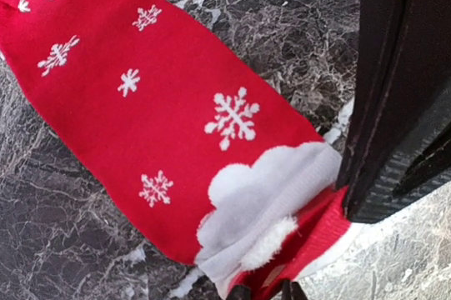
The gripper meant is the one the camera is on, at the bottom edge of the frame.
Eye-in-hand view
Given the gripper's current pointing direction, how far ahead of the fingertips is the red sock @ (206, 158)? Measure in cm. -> Around 4.2 cm forward.
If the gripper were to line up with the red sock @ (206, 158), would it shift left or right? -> Hmm, left.
